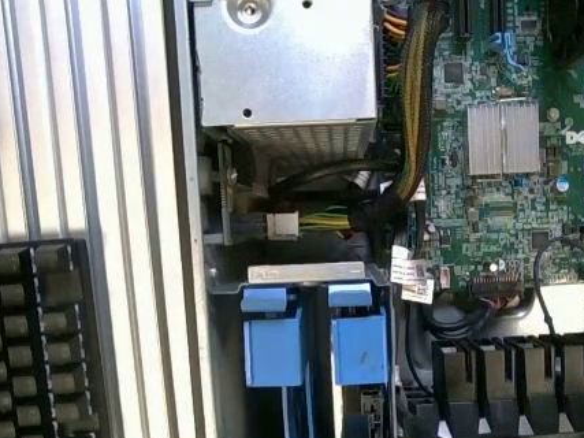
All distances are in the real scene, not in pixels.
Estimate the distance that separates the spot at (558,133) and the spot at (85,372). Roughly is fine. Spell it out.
thirty-four centimetres
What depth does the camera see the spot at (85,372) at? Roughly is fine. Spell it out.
thirty-six centimetres
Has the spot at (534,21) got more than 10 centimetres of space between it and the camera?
yes
